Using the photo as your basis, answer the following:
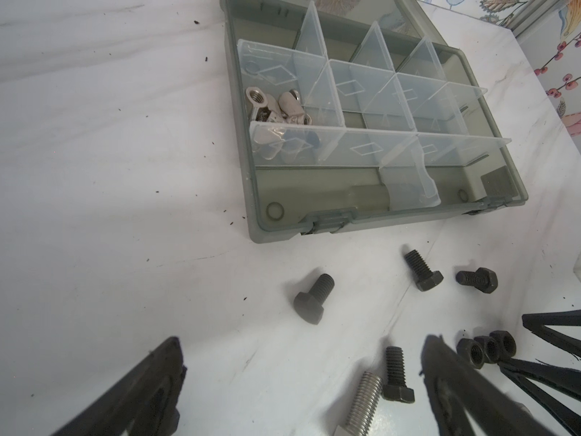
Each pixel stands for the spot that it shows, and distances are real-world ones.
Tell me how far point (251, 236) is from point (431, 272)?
0.168 meters

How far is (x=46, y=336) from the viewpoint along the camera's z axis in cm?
14.5

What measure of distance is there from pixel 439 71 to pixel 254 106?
0.214m

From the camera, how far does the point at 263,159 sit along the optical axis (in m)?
0.201

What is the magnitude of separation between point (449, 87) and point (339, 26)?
129mm

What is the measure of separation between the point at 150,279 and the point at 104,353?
0.043 m

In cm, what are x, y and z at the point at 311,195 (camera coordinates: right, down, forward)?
(2.0, -2.0, 22.2)

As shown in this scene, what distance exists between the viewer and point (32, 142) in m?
0.169

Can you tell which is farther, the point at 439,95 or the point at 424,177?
the point at 439,95

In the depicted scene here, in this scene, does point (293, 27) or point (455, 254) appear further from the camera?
point (455, 254)

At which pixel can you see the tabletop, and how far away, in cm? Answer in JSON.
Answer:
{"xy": [90, 151], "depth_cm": 17.8}

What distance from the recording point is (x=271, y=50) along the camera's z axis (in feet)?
0.601

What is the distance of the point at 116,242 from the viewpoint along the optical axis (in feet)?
0.549

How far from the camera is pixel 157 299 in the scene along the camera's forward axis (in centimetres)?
16.5

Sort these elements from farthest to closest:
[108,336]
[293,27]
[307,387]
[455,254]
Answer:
[455,254]
[293,27]
[307,387]
[108,336]

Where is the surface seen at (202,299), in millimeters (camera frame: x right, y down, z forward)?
(-60, 52, 173)

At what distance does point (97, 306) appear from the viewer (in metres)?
0.155

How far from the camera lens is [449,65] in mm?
306
